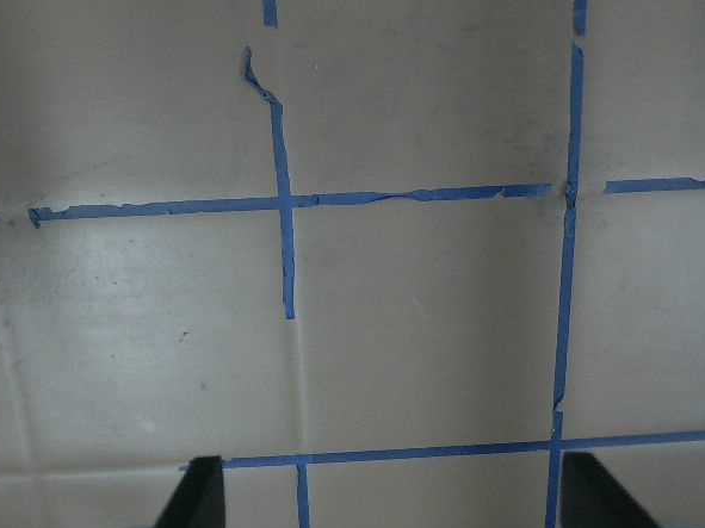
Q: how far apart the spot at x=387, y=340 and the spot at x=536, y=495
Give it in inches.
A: Looks like 8.5 in.
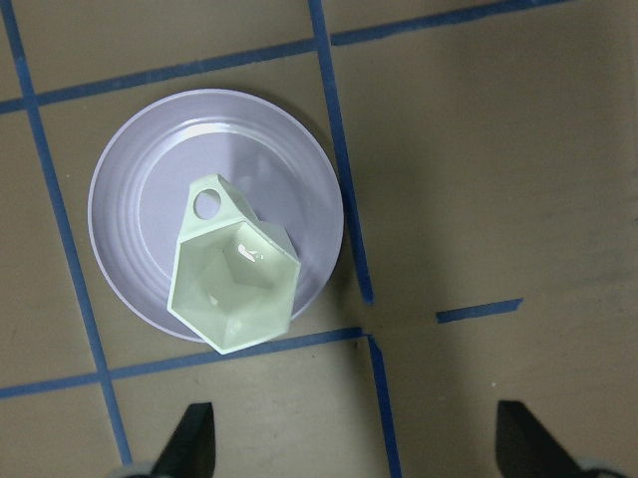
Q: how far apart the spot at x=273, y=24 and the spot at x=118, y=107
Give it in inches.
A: Looks like 5.6 in.
